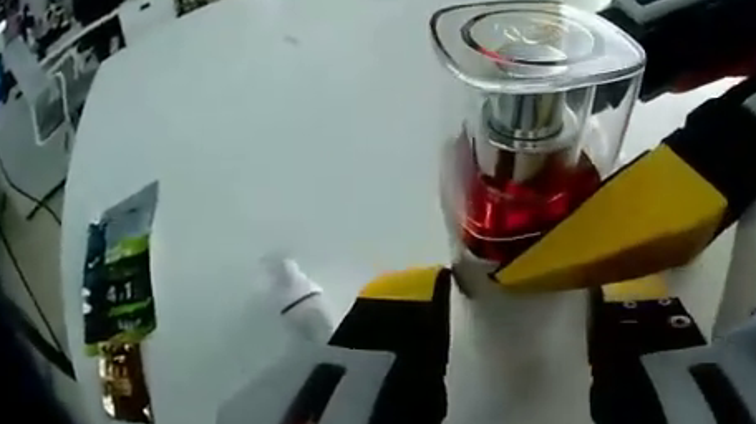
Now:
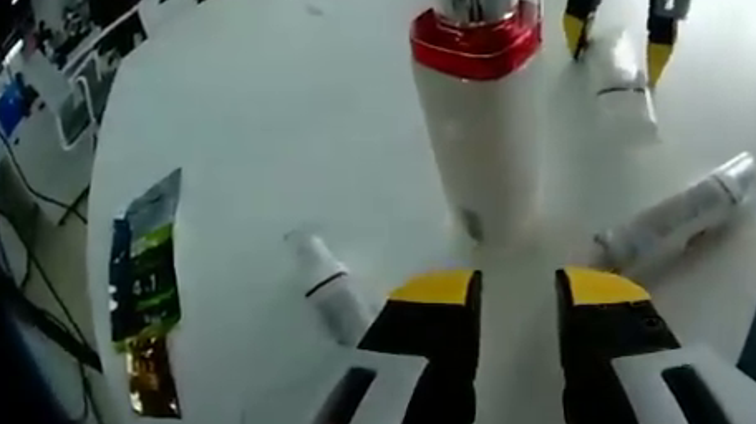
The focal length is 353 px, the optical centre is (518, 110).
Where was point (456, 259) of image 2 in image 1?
hidden
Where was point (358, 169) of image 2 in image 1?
[332, 197]
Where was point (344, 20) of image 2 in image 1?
[321, 51]
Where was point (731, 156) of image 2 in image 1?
hidden
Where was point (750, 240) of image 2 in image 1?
[705, 273]
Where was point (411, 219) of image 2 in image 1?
[382, 246]
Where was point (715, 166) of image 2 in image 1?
hidden
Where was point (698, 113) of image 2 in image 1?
hidden
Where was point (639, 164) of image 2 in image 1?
hidden
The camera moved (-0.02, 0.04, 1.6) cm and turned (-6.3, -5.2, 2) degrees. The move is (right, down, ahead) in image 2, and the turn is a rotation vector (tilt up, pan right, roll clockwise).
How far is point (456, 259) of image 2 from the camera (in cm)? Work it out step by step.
Same point in image 1: hidden, so can't triangulate
Depth ≈ 17.7 cm
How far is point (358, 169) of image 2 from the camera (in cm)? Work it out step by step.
Same point in image 1: (332, 197)
Lens distortion: too large to triangulate
Depth ≈ 22.4 cm
